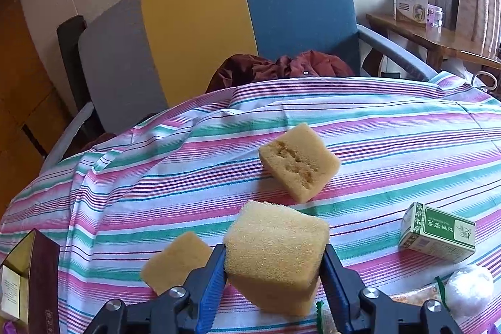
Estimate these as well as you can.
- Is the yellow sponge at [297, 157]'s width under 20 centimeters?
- yes
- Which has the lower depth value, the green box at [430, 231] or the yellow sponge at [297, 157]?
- The green box, I think.
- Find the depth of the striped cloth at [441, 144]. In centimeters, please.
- It's 23.9 centimeters away.
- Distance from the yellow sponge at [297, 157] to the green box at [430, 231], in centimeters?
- About 14.0 centimeters apart.
